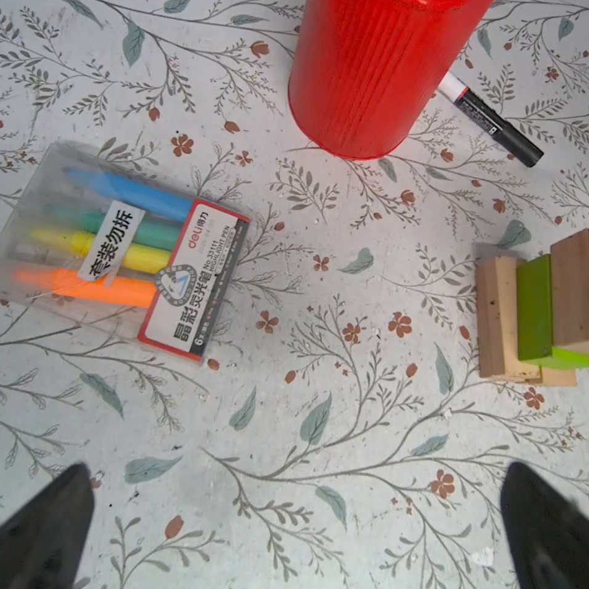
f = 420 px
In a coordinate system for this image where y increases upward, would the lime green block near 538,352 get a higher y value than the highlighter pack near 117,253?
No.
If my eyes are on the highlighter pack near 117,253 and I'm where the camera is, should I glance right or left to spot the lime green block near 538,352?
Right.
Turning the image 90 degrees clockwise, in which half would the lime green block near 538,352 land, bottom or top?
Bottom.
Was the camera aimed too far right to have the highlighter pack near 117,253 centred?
Yes.
